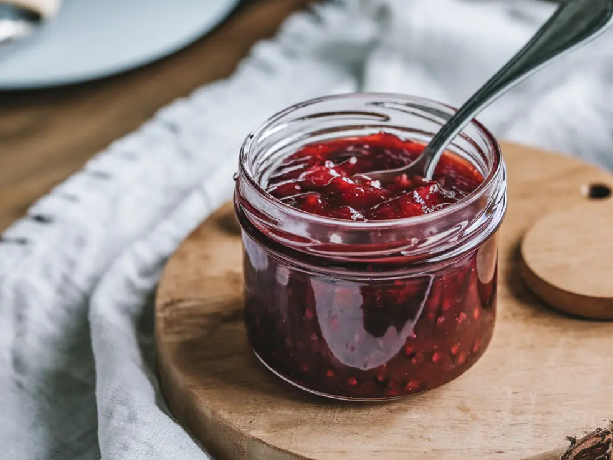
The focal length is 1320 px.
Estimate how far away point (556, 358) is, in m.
0.425
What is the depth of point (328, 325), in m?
0.395
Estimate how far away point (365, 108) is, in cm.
45.7
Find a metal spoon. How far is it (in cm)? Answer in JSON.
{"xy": [526, 62], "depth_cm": 43.6}
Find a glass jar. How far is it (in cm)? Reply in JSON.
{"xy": [369, 266], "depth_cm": 38.2}
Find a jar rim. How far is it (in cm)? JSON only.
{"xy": [374, 223], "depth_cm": 37.8}
